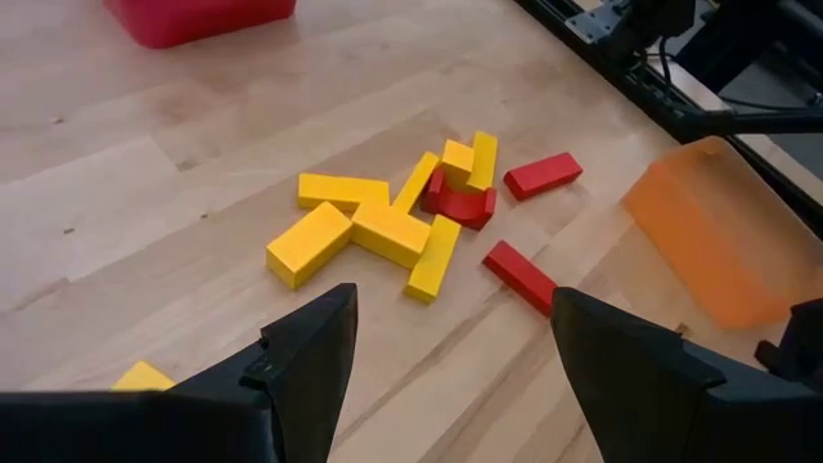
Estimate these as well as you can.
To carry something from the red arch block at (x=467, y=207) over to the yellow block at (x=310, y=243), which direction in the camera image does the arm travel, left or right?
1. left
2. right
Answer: 1
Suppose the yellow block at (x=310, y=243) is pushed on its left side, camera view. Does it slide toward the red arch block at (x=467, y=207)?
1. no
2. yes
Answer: 2
